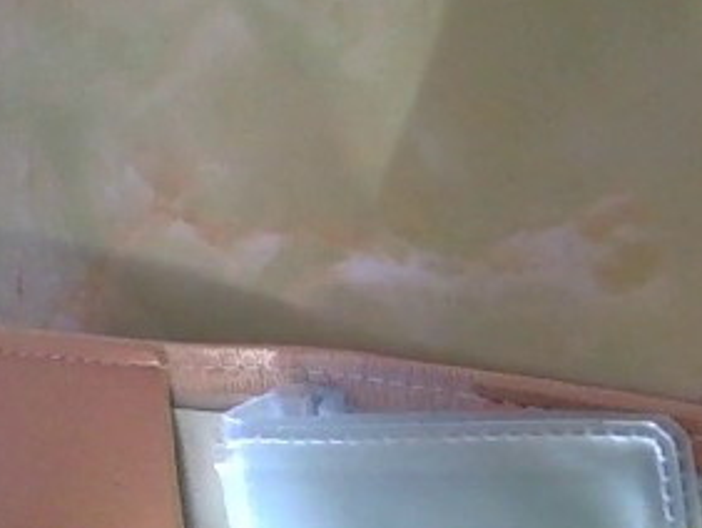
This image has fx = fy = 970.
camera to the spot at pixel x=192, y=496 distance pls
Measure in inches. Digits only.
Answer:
5.4
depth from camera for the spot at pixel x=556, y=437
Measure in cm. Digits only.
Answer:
9.2
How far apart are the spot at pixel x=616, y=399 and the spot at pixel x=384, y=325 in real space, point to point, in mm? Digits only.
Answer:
30
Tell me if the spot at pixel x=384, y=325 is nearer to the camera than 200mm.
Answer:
Yes
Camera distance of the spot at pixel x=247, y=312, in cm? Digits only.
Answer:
13.1
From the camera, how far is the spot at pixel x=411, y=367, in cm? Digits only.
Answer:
11.4
